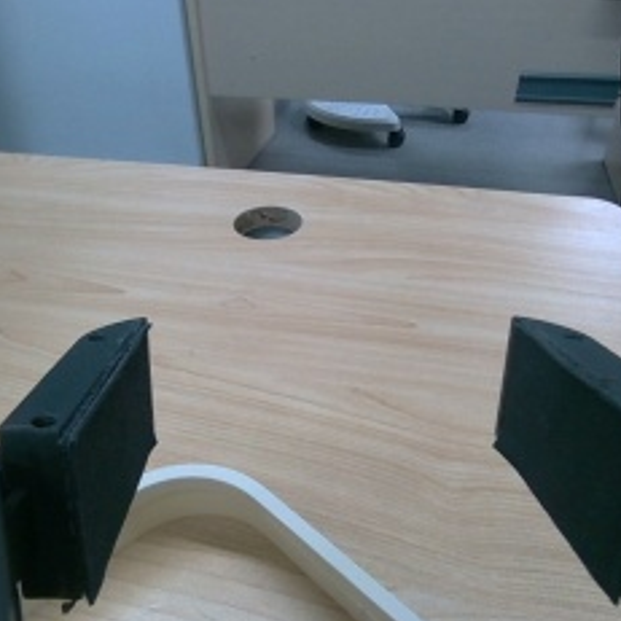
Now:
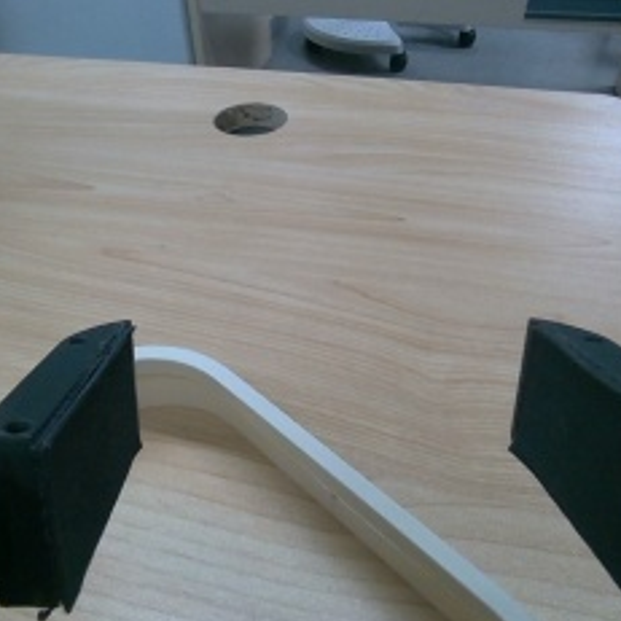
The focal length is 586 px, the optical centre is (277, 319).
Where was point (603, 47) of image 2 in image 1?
[590, 126]
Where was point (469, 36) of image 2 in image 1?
[462, 113]
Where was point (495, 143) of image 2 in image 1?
[496, 248]
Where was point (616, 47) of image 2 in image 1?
[603, 124]
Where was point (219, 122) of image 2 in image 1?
[238, 224]
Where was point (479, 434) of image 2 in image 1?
[495, 543]
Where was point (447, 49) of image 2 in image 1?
[442, 125]
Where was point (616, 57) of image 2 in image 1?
[603, 134]
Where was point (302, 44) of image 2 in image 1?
[304, 122]
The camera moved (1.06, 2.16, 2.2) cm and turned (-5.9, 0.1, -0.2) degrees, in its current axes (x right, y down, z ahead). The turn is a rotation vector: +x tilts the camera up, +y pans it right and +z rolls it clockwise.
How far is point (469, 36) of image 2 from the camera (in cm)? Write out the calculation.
Same point in image 1: (462, 113)
Lens distortion: small
With the camera's turn undone = (462, 113) rotated by (5.9, -0.1, 0.2) degrees = (470, 43)
Shift in y = 43 - 36 = 7 px, too small to triangulate
Depth by eye ≈ 199.0 cm
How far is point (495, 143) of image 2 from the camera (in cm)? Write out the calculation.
Same point in image 1: (496, 248)
Lens distortion: small
With the camera's turn undone = (496, 248) rotated by (5.9, -0.1, 0.2) degrees = (499, 187)
Shift in y = 187 - 143 = 44 px
Pixels from centre = 187 - 319 = -132 px
Depth = (focal length * move down - pixels from centre * move ahead) / shift = (586 * 2.16 - (-132) * 2.2) / 44 = (1265.76 - (-290.4)) / 44 = 1556.16 / 44 = 35.4 cm
